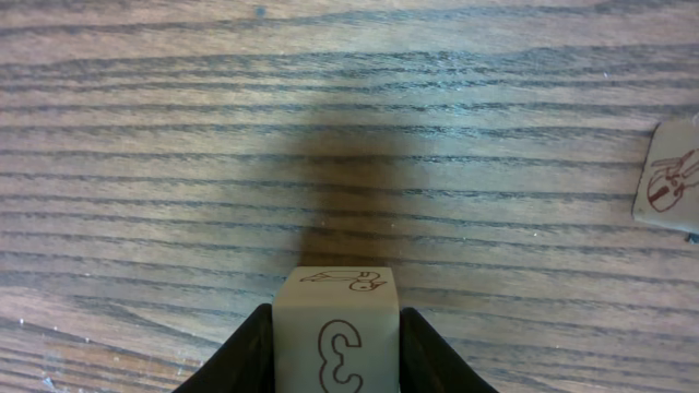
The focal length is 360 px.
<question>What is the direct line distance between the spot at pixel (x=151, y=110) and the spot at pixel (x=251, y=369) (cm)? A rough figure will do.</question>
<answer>Roughly 9cm</answer>
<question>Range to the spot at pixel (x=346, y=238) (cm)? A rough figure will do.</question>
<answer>Roughly 11cm</answer>
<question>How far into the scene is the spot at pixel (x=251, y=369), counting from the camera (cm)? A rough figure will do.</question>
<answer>Roughly 7cm</answer>
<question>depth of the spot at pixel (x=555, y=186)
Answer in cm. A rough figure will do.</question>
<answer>Roughly 11cm</answer>
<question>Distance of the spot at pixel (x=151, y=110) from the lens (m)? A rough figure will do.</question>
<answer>Roughly 0.11m</answer>
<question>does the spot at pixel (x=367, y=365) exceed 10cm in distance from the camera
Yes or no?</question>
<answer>No</answer>
